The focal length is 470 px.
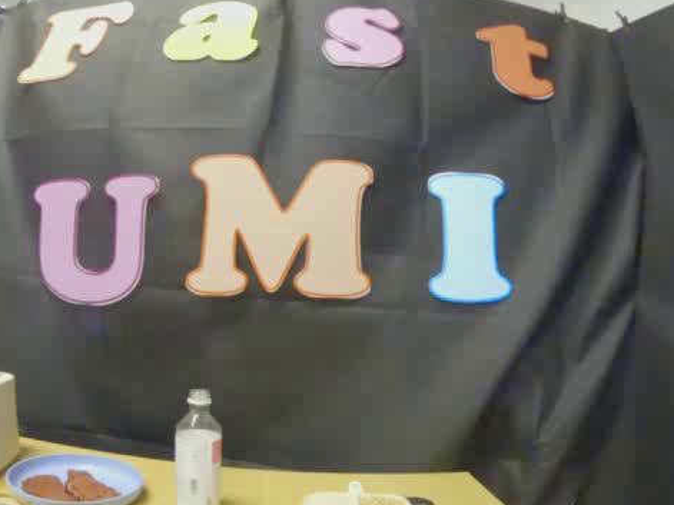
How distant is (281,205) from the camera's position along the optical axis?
951 millimetres

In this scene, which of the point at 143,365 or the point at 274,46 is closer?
the point at 143,365

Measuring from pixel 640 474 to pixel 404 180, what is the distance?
0.880 m

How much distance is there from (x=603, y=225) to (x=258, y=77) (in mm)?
863

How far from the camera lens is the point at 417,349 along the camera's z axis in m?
0.887

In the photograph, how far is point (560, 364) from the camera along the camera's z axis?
869 mm

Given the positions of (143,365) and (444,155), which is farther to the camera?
(444,155)

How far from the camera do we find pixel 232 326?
2.946 ft

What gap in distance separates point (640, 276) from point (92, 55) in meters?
1.464

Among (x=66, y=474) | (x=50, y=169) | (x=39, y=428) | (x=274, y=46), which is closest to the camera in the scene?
(x=66, y=474)

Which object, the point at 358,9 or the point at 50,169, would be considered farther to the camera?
the point at 358,9

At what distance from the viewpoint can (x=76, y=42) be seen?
101.1 cm

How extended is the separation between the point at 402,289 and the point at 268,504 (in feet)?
1.728

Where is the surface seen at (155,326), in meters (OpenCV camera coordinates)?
(-0.370, 0.165, 0.892)

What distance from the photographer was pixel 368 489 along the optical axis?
640mm

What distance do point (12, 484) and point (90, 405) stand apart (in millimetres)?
414

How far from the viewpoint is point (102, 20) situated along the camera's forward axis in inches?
40.62

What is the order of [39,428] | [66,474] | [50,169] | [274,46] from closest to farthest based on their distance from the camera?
[66,474], [39,428], [50,169], [274,46]

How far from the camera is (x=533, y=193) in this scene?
970 millimetres

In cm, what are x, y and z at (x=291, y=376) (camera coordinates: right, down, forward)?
(-8.8, 27.7, 88.0)

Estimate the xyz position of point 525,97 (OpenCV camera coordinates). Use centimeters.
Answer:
(46.4, -45.5, 103.8)

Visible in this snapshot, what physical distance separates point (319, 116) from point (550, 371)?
2.576 ft

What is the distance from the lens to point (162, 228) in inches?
36.58
